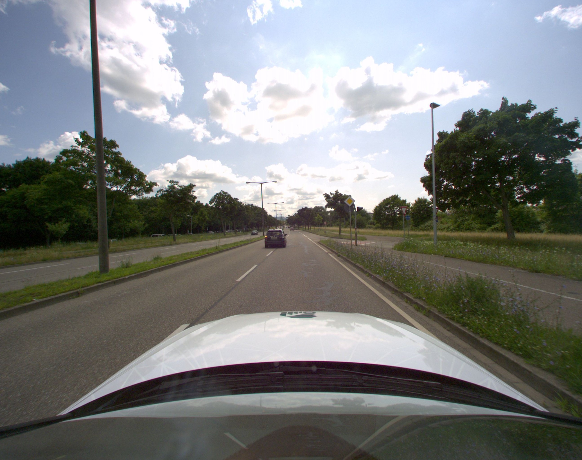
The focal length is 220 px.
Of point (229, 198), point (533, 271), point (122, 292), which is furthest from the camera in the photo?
point (229, 198)

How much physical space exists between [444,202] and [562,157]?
8260mm

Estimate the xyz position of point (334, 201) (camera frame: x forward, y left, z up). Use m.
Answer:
(39.32, -7.09, 4.93)

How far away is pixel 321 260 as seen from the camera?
1050cm

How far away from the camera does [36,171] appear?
3663 centimetres

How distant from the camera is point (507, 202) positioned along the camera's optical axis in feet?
68.2

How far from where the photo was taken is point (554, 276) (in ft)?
17.7

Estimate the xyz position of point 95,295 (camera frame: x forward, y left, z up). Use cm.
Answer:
(529, 484, -161)

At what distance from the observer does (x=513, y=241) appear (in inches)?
653

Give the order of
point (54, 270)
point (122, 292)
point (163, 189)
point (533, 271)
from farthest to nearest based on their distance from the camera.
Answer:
point (163, 189), point (54, 270), point (533, 271), point (122, 292)

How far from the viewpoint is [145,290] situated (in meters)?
5.74

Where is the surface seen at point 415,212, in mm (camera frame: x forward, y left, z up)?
(60935, -33661, 4418)

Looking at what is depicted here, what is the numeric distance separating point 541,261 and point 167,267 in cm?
1277

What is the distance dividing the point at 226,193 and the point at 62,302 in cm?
5694

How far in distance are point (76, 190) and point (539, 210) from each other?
6863cm

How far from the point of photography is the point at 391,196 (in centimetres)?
6942

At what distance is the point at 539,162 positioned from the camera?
18255mm

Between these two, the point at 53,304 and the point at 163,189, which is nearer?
the point at 53,304

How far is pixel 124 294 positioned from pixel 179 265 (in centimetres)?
427

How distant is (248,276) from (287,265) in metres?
2.60

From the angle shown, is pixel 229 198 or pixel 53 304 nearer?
pixel 53 304

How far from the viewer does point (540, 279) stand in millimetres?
5156
